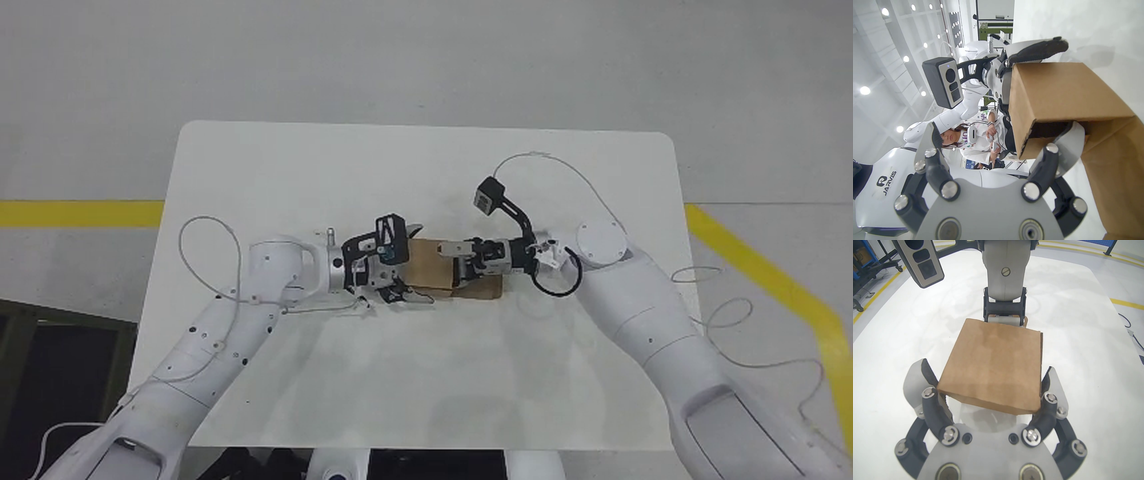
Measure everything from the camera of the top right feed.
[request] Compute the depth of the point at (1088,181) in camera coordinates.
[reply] I'd say 4.6 inches.
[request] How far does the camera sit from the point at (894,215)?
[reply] Estimated at 10.8 inches.
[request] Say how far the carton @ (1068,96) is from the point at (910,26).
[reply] My estimate is 250.9 inches.
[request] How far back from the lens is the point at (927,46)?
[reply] It's roughly 196.3 inches from the lens.
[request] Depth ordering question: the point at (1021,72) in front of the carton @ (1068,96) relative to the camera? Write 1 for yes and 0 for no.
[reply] 0
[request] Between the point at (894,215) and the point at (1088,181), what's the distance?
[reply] Close to 19.5 inches.
